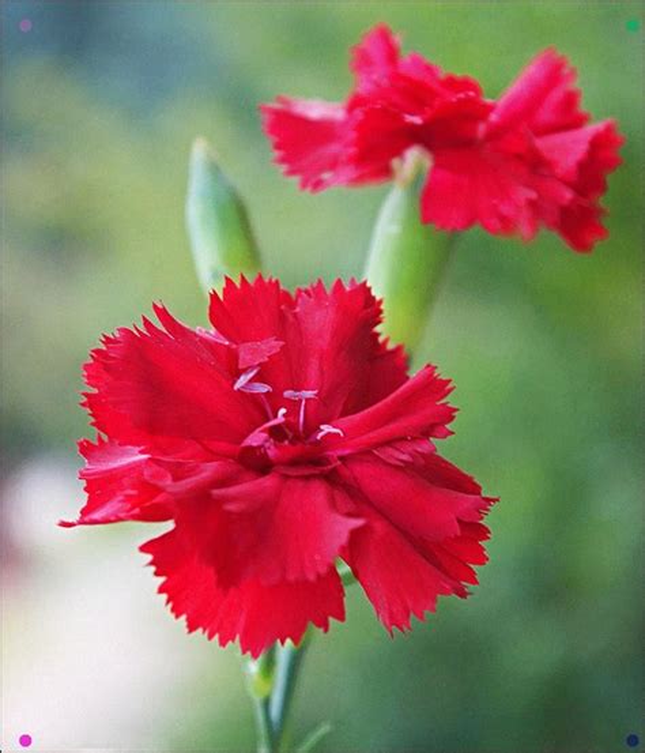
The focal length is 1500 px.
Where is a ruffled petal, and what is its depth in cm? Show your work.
Location: (241, 602)
Opposite edges: (140, 548), (342, 618)
Apparent size = sqrt((342 - 140)^2 + (618 - 548)^2) = 214 px
Actual size ≈ 2.2 cm
Distance from the camera = focal length * actual size / apparent size = 1500 * 2.2 / 214 = 15.4 cm
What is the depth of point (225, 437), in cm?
16.6
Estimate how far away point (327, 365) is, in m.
0.172
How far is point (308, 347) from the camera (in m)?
0.173
